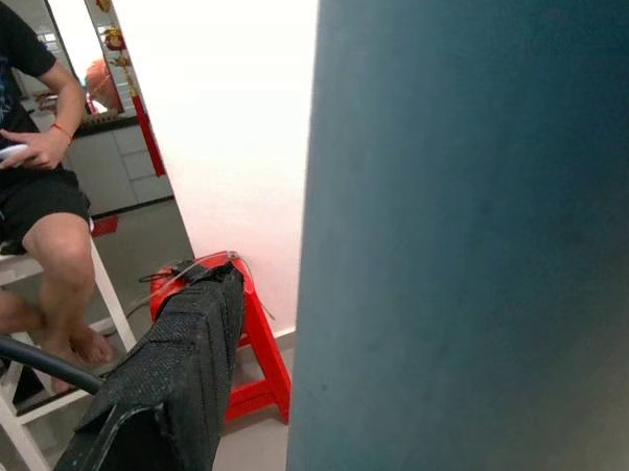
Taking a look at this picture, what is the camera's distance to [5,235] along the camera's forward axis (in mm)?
963

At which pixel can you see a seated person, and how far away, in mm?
(35, 156), 983 mm

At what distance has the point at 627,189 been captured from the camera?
0.045 meters

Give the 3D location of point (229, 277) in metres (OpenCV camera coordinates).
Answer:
(-0.019, 0.010, 0.096)

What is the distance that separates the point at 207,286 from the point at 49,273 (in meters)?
1.037

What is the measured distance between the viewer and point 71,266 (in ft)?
3.117

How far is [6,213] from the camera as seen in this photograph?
95.6 centimetres

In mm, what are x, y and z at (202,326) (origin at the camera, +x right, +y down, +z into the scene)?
(-21, 17, 77)

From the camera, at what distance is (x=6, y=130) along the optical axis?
97.6 cm

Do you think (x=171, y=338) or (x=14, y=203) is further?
(x=14, y=203)

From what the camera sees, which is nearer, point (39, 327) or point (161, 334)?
point (161, 334)

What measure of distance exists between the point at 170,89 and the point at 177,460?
39.95 inches

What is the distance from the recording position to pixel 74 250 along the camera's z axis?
0.949 metres

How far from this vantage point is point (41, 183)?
995mm

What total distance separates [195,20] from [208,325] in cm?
96.9

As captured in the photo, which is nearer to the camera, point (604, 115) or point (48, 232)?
point (604, 115)

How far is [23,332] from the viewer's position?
39.57 inches

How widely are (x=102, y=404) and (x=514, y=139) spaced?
6.7 cm
